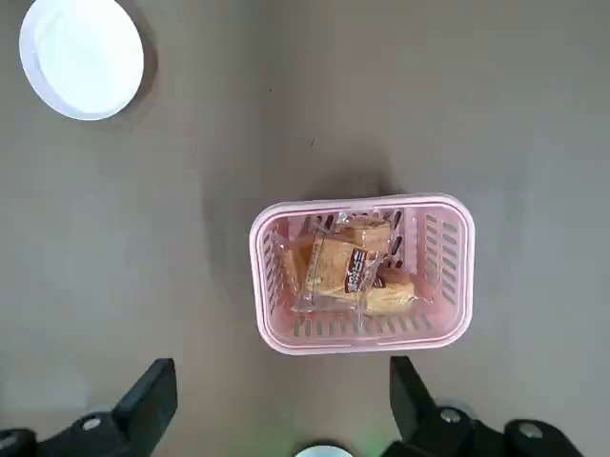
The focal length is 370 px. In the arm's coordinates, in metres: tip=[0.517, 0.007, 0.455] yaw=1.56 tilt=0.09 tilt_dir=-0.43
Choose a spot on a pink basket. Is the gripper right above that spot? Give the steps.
Pink basket: at (435, 226)
Where the gripper would land: (311, 210)
Offset right in the image ≈ 0.177 m
Offset up in the image ≈ -0.014 m
Image right, in the arm's axes = (cos(yaw), sin(yaw)) = (cos(1.56), sin(1.56)) = (0.011, 1.000)
Image up, in the arm's axes = (-sin(yaw), cos(yaw)) = (-1.000, 0.011)
Move = offset right × image right + offset up × image up = 0.177 × (0.011, 1.000) + (-0.014) × (-1.000, 0.011) = (0.016, 0.177) m
Goal = tip + move = (0.517, 0.007) + (0.016, 0.177) = (0.533, 0.184) m
Length of the move = √(0.016² + 0.177²) = 0.178 m
Lined up (within 0.02 m)? 0.178 ≥ 0.02, so no
